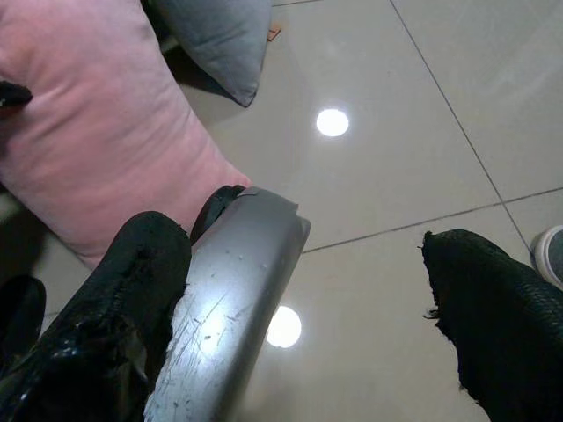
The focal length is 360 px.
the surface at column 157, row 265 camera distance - 79 mm
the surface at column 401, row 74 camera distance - 757 mm
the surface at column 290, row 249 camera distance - 236 mm
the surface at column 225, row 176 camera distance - 554 mm
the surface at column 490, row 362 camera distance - 75 mm
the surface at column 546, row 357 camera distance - 63 mm
